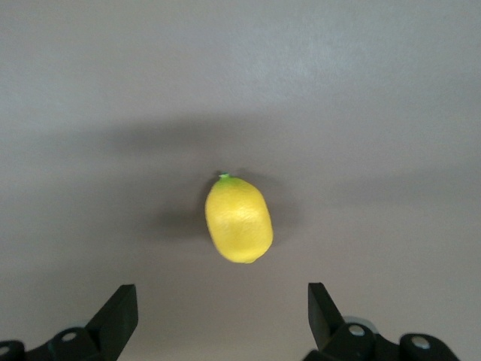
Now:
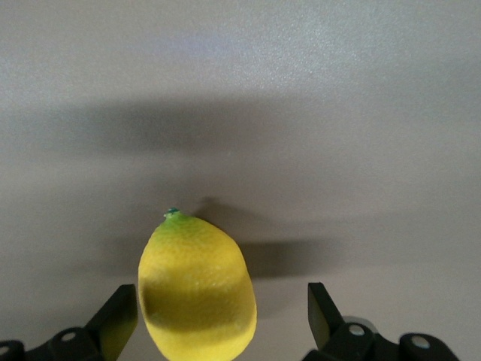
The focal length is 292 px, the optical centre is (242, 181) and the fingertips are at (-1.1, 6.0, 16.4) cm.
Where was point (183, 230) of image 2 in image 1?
[233, 182]
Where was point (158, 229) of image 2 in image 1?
[216, 183]
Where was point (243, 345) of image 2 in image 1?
[265, 249]
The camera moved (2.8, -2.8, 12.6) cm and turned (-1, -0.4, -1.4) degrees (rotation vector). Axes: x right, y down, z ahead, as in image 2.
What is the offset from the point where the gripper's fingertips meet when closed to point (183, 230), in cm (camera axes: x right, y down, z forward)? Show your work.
Match in image 1: (233, 182)
Lens distortion: small
Without the rotation = (233, 182) rotated by (1, 0.4, 1.4) degrees = (235, 177)
Shift in y = 177 - 230 = -53 px
Pixels from centre = 177 - 181 = -4 px
Depth = (focal length * move down - pixels from centre * move ahead) / shift = (292 * (-2.8) - (-4) * 12.6) / (-53) = (-817.6 - (-50.4)) / (-53) = -767.2 / (-53) = 14.5 cm
Right of the camera = (x - centre x) * depth / focal length = (183 - 242) * 14.5 / 292 = -2.9 cm
Down from the camera = (y - centre y) * depth / focal length = (230 - 181) * 14.5 / 292 = 2.4 cm
Offset = (right, down, depth) - fingertips = (-2.9, 2.4, 14.5) - (-1.1, 6.0, 16.4) = (-1.8, -3.6, -1.9) cm
Between the fingers? no
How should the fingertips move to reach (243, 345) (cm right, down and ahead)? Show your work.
Match in image 1: (265, 249)
Lens distortion: small
Without the rotation = (265, 249) rotated by (1, 0.4, 1.4) degrees = (265, 244)
Shift in y = 244 - 345 = -101 px
Pixels from centre = 244 - 181 = 63 px
Depth = (focal length * move down - pixels from centre * move ahead) / shift = (292 * (-2.8) - 63 * 12.6) / (-101) = (-817.6 - 793.8) / (-101) = -1611.4 / (-101) = 16.0 cm
Right of the camera = (x - centre x) * depth / focal length = (243 - 242) * 16.0 / 292 = 0.1 cm
Down from the camera = (y - centre y) * depth / focal length = (345 - 181) * 16.0 / 292 = 9.0 cm
Offset = (right, down, depth) - fingertips = (0.1, 9.0, 16.0) - (-1.1, 6.0, 16.4) = (1.2, 3.0, -0.4) cm
Between the fingers? no
